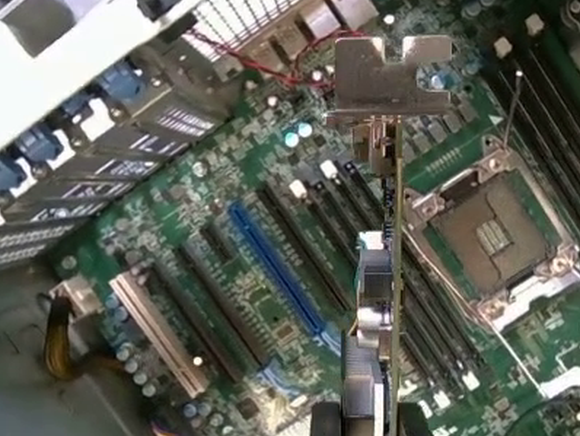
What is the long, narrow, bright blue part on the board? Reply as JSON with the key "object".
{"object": "expansion slot"}
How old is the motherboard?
The photo can't show how old the motherboard is.
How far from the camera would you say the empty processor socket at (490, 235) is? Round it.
33 cm
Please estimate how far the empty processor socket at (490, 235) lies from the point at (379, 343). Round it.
21 cm
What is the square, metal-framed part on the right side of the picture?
It is a processor socket on the motherboard.
